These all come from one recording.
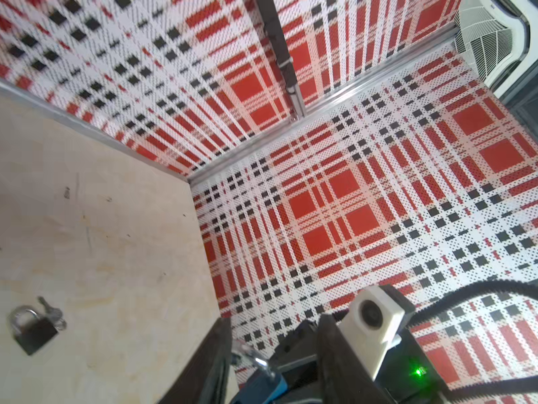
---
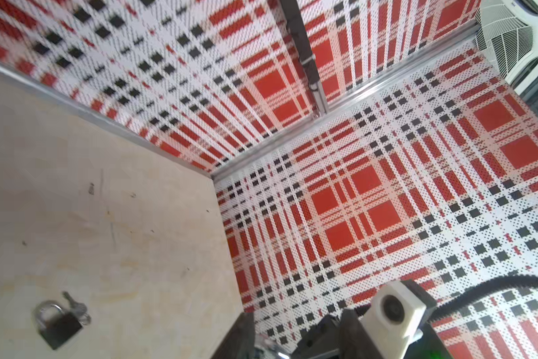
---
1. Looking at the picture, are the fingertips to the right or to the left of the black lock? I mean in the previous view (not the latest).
Right
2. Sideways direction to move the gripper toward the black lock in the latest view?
Left
